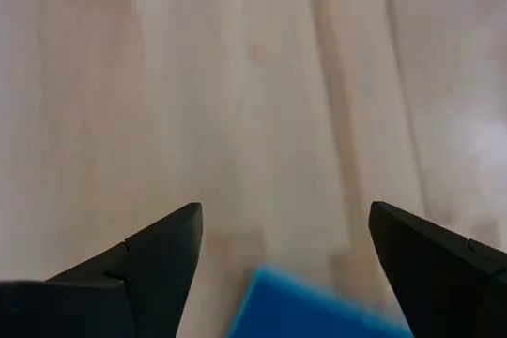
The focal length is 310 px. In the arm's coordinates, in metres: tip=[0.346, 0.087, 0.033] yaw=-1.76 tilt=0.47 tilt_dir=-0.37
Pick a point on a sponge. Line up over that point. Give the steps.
Sponge: at (317, 305)
Spot straight below the gripper: (276, 210)
Offset right in the image ≈ 0.023 m
Offset up in the image ≈ -0.049 m
Image right, in the arm's axes = (cos(yaw), sin(yaw)) = (cos(-1.76), sin(-1.76)) = (-0.188, -0.982)
Image up, in the arm's axes = (-sin(yaw), cos(yaw)) = (0.982, -0.188)
Move = offset right × image right + offset up × image up = 0.023 × (-0.188, -0.982) + (-0.049) × (0.982, -0.188) = (-0.052, -0.013) m
New position = tip + move = (0.346, 0.087) + (-0.052, -0.013) = (0.294, 0.074) m
Distance to move = √((-0.052)² + (-0.013)²) = 0.054 m
Already lined up (within 0.02 m)? 0.054 ≥ 0.02, so no
